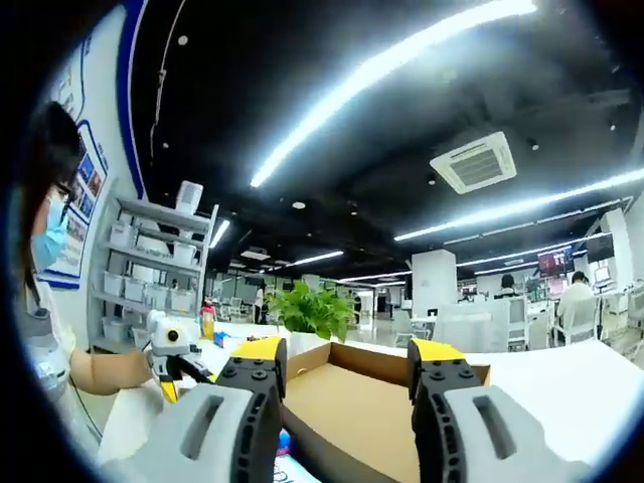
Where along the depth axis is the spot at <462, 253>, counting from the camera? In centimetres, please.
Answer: Approximately 502.4 cm.
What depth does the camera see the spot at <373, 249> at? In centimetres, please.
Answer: Approximately 511.7 cm.
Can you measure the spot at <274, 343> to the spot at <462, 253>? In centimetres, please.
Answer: Approximately 595.9 cm.
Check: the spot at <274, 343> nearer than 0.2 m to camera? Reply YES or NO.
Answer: YES.
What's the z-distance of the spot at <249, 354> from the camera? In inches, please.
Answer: Approximately 3.2 in.
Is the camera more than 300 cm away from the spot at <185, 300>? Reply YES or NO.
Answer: NO.
